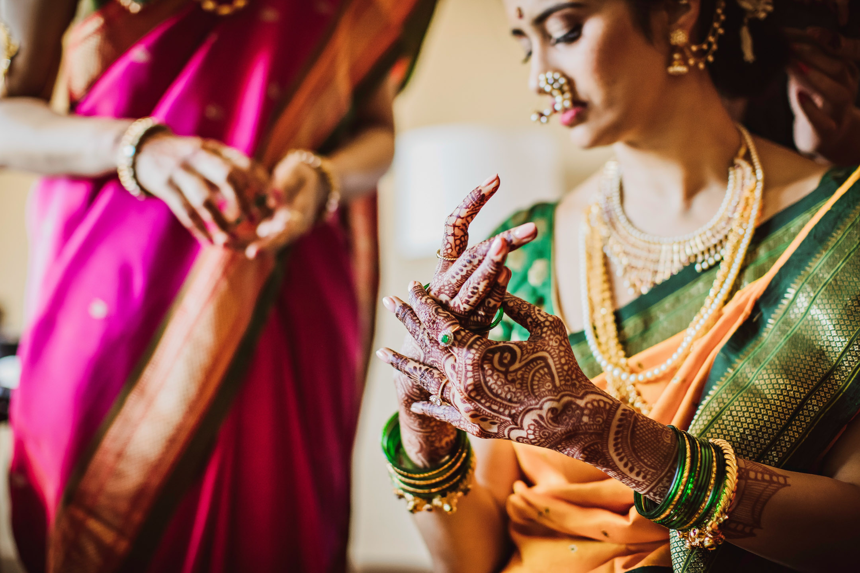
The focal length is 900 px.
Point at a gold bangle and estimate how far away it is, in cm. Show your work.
Pixel: (722, 507)
Opposite edges: (702, 547), (733, 449)
Size in pixels = √((733 - 702)² + (547 - 449)²) = 103 px
Physical size ≈ 7.0 cm
Distance from the camera = focal length · physical size / size in pixels = 900 · 7.0 / 103 = 61.2 cm
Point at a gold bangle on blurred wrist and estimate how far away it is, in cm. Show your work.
Pixel: (132, 151)
Opposite edges: (126, 190), (143, 117)
Size in pixels = √((143 - 126)² + (190 - 117)²) = 75 px
Physical size ≈ 6.7 cm
Distance from the camera = focal length · physical size / size in pixels = 900 · 6.7 / 75 = 80.4 cm
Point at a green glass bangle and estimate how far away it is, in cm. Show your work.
Pixel: (685, 486)
Opposite edges: (667, 526), (697, 442)
Size in pixels = √((697 - 667)² + (526 - 442)²) = 89 px
Physical size ≈ 5.9 cm
Distance from the camera = focal length · physical size / size in pixels = 900 · 5.9 / 89 = 59.7 cm
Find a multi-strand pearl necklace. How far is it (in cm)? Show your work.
Pixel: (703, 316)
Opposite edges: (598, 363), (760, 164)
Size in pixels = √((760 - 598)² + (363 - 164)²) = 257 px
Physical size ≈ 21.5 cm
Distance from the camera = focal length · physical size / size in pixels = 900 · 21.5 / 257 = 75.3 cm
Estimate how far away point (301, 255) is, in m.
0.933
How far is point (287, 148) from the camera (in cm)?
89.3
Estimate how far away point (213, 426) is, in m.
0.838
